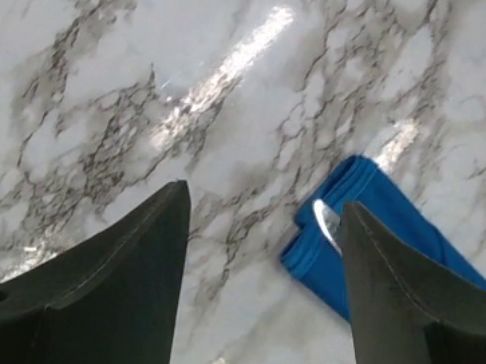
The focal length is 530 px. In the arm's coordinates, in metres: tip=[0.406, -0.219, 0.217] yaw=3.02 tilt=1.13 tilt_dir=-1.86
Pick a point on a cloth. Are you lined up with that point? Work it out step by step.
Cloth: pixel (308, 257)
Going straight down, the gripper lands at: (168, 243)
Gap right in the image ~ 0.086 m
Gap up in the image ~ -0.009 m
Image right, in the arm's axes = (cos(yaw), sin(yaw)) = (cos(3.02), sin(3.02)) = (-0.993, 0.121)
Image up, in the arm's axes = (-sin(yaw), cos(yaw)) = (-0.121, -0.993)
Move = gap right * image right + gap up * image up = 0.086 * (-0.993, 0.121) + (-0.009) * (-0.121, -0.993) = (-0.084, 0.019) m
Goal = tip + move = (0.406, -0.219) + (-0.084, 0.019) = (0.322, -0.200) m
Distance to move = sqrt((-0.084)**2 + 0.019**2) = 0.086 m
Lined up (within 0.02 m)? 0.086 >= 0.02, so no
